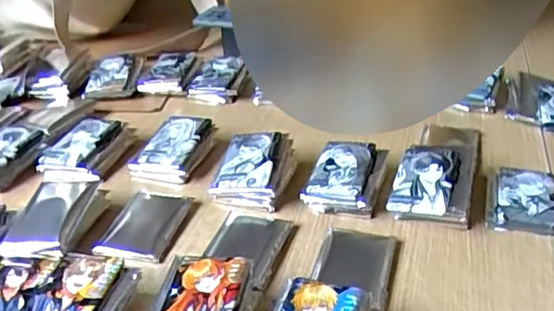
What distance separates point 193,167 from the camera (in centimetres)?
58.0

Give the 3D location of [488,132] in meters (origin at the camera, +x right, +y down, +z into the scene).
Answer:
(0.246, -0.027, 0.660)

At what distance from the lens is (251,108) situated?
687 mm

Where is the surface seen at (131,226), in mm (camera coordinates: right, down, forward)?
(-136, 67, 537)

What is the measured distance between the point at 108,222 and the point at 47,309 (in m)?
0.143

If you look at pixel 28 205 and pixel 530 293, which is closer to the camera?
pixel 530 293

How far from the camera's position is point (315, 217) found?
0.540m

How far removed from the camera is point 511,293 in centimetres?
45.6

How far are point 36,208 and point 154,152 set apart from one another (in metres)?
0.119

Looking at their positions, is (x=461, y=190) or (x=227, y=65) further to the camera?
(x=227, y=65)

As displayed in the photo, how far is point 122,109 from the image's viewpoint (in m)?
0.663

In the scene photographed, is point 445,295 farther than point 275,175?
No

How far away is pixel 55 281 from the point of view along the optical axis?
424 millimetres

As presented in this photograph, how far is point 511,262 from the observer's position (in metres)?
0.486

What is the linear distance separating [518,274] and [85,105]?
0.486 metres

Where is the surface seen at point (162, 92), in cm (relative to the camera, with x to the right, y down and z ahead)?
(-13.5, -7.5, 67.7)

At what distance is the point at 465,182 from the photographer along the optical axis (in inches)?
21.52

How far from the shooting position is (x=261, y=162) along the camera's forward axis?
1.779 ft

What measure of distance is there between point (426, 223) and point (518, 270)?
0.291 ft

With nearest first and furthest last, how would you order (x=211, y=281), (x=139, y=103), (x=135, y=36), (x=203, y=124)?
(x=211, y=281), (x=203, y=124), (x=139, y=103), (x=135, y=36)

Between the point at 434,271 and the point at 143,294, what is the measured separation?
0.788 feet

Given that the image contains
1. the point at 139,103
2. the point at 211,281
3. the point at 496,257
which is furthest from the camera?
the point at 139,103

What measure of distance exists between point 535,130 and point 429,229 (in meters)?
0.227
